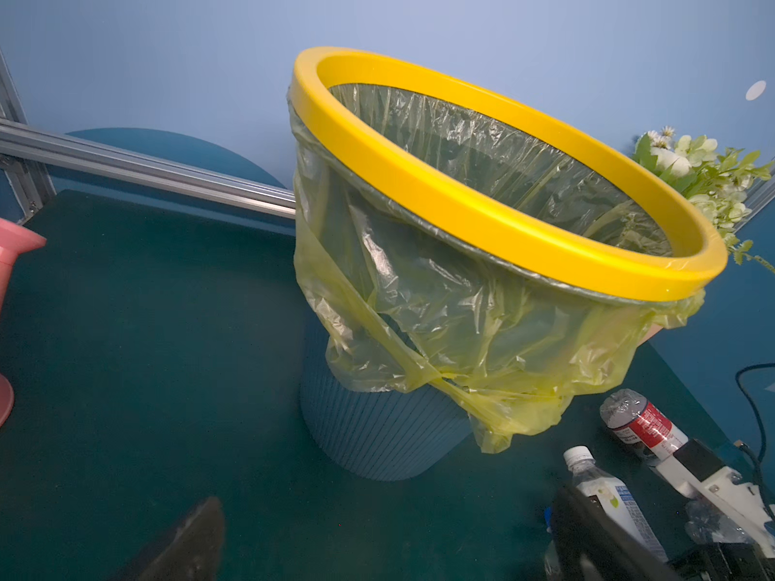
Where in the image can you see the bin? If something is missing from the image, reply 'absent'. <476, 210>
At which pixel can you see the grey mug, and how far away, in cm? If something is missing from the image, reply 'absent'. absent
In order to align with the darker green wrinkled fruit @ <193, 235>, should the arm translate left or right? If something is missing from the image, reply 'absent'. absent
